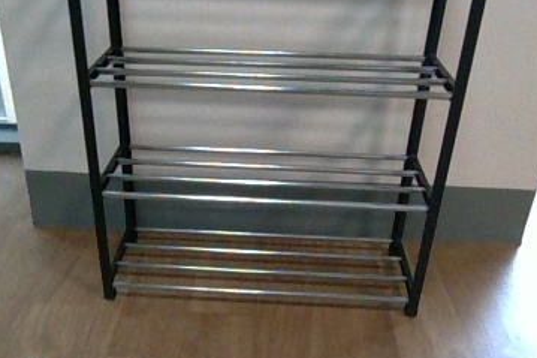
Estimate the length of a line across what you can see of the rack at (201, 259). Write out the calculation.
True size ~ 48.1 cm
Opposite edges: (81, 102), (462, 102)
Apparent size = 462 - 81 = 381 px
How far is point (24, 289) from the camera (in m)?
0.973
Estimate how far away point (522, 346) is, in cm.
85.6
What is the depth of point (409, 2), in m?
0.876
